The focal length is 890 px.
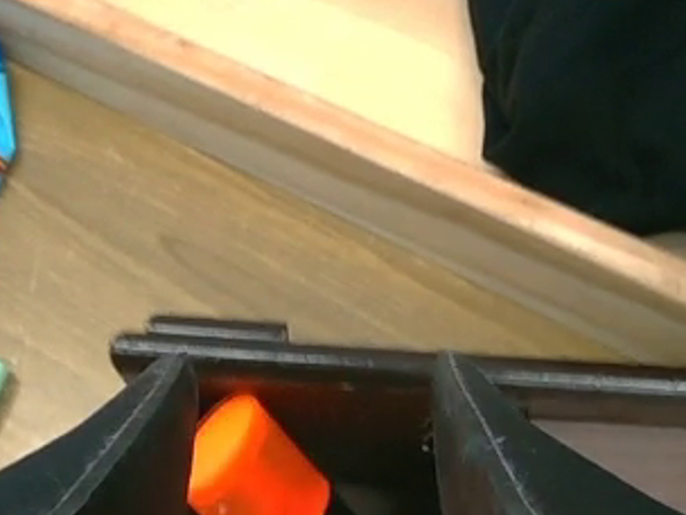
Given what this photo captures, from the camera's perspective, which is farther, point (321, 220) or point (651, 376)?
point (321, 220)

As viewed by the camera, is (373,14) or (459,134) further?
(373,14)

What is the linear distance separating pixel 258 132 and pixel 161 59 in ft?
0.16

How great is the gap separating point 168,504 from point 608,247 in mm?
221

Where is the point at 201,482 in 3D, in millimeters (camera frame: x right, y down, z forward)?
(-26, 42, 164)

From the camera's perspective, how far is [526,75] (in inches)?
12.59

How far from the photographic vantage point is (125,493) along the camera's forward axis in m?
0.10

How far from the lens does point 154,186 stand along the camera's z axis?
0.39m

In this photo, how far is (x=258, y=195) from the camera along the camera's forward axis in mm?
383

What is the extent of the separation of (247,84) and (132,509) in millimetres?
259

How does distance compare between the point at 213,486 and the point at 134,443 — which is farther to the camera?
the point at 213,486

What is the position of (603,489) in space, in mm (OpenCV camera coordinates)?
(26, 23, 89)

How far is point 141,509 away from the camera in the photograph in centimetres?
11.1

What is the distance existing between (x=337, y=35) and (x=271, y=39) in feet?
0.10

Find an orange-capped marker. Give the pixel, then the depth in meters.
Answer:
(253, 484), 0.167 meters

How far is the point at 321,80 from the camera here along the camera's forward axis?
411 millimetres

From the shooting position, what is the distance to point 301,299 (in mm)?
358

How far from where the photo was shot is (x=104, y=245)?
1.216 ft
